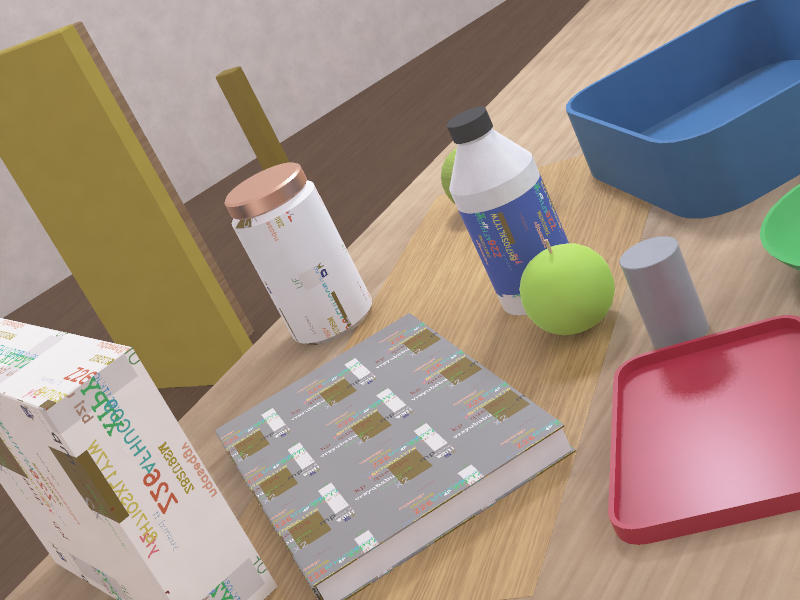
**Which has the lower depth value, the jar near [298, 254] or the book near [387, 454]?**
the book

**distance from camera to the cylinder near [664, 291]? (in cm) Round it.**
roughly 74 cm

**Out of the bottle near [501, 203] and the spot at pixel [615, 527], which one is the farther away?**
the bottle near [501, 203]

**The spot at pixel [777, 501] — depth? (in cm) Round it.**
roughly 59 cm

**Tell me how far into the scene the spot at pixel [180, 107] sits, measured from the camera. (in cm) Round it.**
roughly 443 cm

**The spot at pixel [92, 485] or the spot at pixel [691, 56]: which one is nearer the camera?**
the spot at pixel [92, 485]

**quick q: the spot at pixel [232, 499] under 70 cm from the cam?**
no

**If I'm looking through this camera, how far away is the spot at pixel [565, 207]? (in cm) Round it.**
roughly 103 cm

